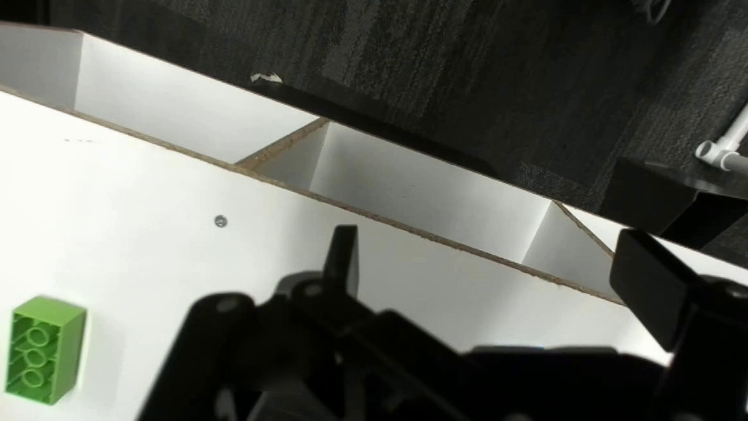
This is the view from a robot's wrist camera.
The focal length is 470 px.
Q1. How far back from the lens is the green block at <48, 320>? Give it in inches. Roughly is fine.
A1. Its depth is about 11 in.

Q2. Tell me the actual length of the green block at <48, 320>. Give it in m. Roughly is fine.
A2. Approximately 0.07 m.

